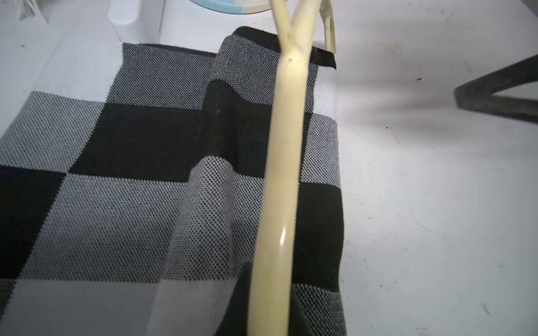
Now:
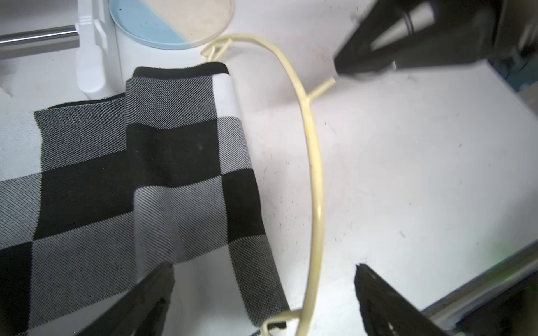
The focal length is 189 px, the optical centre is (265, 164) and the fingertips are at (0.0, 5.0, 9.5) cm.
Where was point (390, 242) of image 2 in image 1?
[465, 314]
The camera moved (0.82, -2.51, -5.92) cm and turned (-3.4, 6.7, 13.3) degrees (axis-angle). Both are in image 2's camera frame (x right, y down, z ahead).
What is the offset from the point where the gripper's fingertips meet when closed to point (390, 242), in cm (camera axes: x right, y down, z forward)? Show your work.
Match in image 1: (465, 314)
Lens distortion: small
With the camera's turn undone = (465, 314) rotated by (3.4, -6.7, -13.3) degrees = (440, 242)
Parallax in x = 440 - 390 = 50 px
Pixels from centre = 440 - 265 = 175 px
Depth = (focal length * move right - pixels from centre * move ahead) / parallax = (189 * 0.82 - 175 * (-5.92)) / 50 = (154.98 - (-1036)) / 50 = 1190.98 / 50 = 23.8 cm
Right of the camera ≈ 15.8 cm
Down from the camera ≈ 9.2 cm
Offset = (right, down, depth) - fingertips = (15.8, 9.2, 23.8) - (0.0, 5.0, 9.5) = (15.8, 4.2, 14.3) cm
Between the fingers? no
